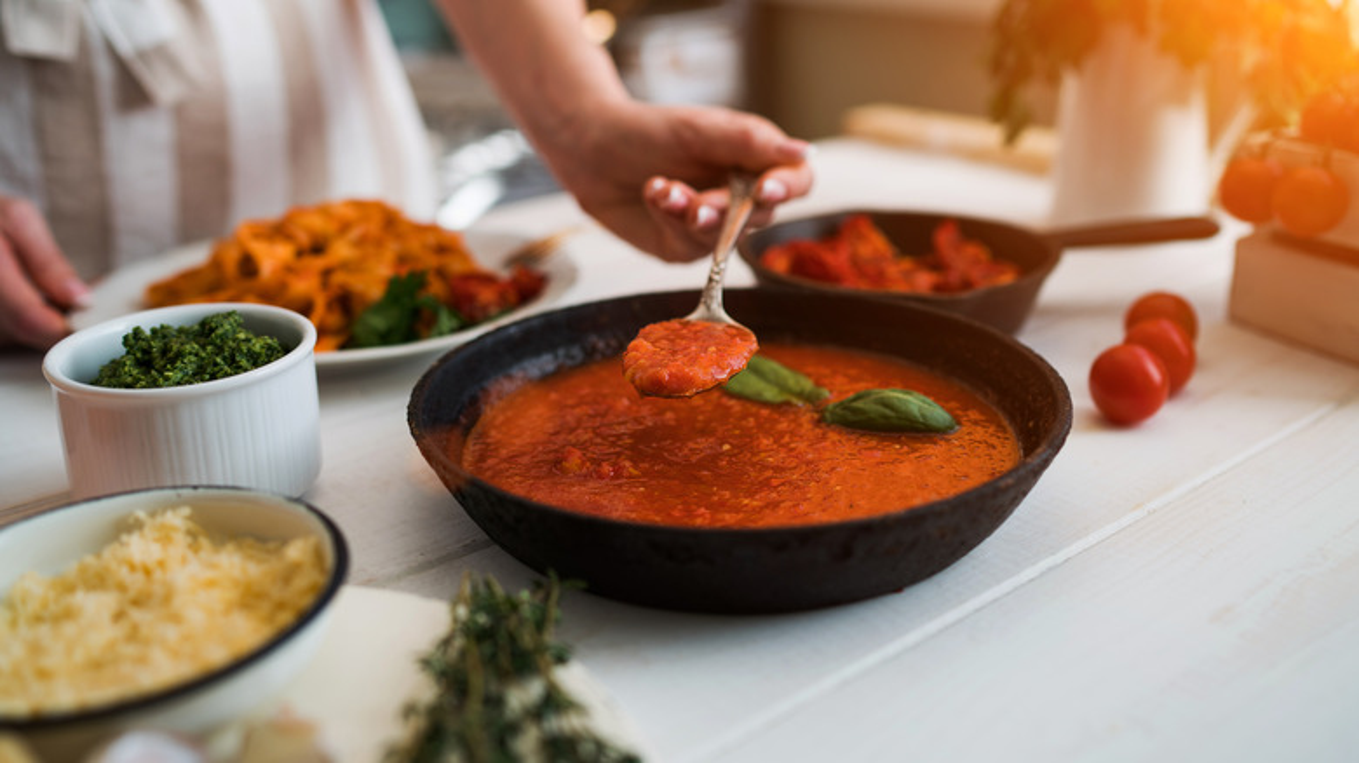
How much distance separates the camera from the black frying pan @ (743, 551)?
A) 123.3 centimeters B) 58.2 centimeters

B)

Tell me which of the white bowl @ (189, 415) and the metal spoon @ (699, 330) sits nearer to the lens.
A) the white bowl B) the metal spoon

A)

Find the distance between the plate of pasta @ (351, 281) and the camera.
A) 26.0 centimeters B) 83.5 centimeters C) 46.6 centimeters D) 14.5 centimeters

B)

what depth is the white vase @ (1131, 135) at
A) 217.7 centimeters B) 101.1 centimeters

B)

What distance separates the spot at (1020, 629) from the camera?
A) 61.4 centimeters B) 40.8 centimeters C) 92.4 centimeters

A)

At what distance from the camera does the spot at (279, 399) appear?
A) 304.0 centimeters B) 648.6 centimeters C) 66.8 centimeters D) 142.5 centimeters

C)

